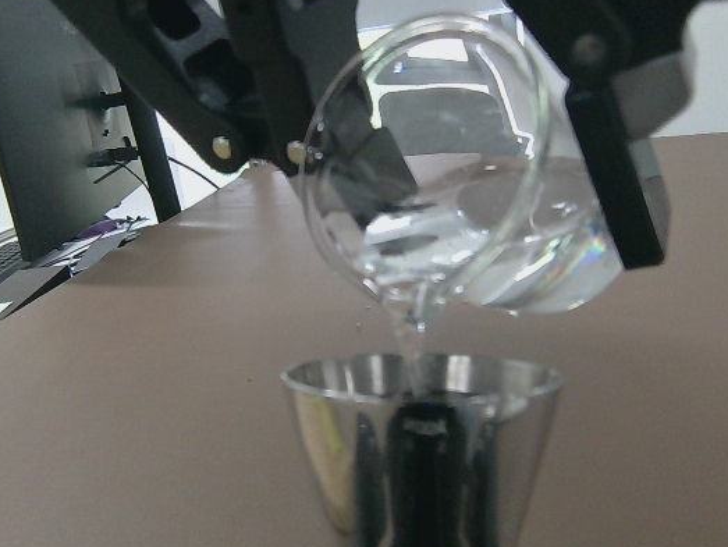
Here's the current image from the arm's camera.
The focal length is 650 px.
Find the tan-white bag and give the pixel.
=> I don't see any tan-white bag in this image.
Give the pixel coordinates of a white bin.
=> I'd need a view that shows the white bin, and this one doesn't.
Please compare point column 329, row 313 and point column 155, row 21 and say which is nearer to the camera. Answer in a sentence.
=> Weighing point column 329, row 313 against point column 155, row 21 for camera distance, the nearer is point column 155, row 21.
For my depth test, please say which of point column 35, row 320 and point column 134, row 110 is the farther object. Answer in a sentence.
=> Of point column 35, row 320 and point column 134, row 110, the one sitting further away is point column 134, row 110.
